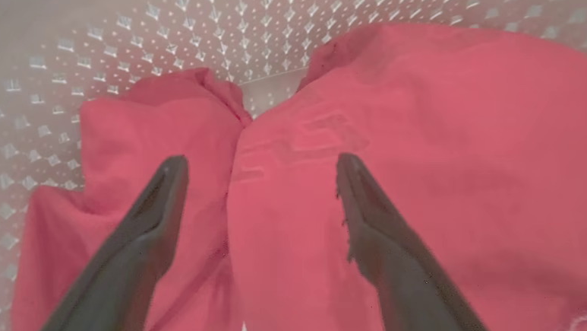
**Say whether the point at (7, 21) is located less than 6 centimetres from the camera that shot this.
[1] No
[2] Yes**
[1] No

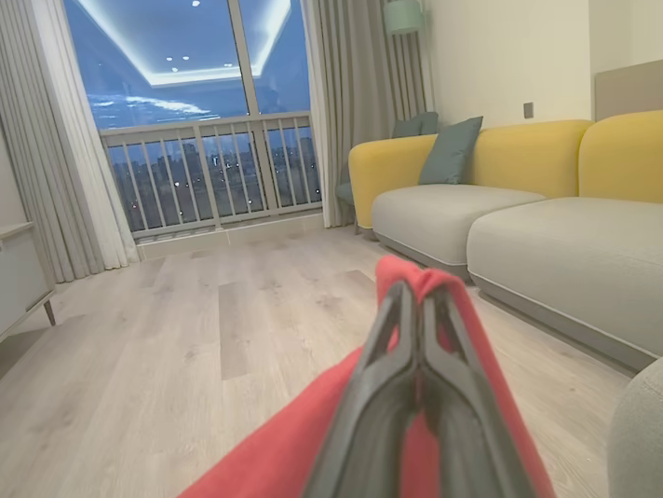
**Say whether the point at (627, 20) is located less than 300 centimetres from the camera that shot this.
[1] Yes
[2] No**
[1] Yes

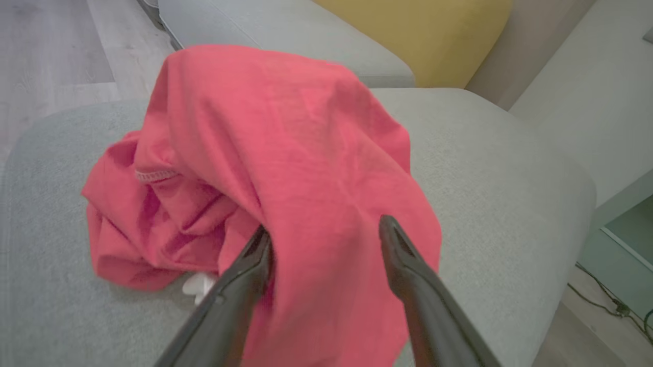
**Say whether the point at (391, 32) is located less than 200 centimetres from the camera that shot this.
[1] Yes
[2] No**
[1] Yes

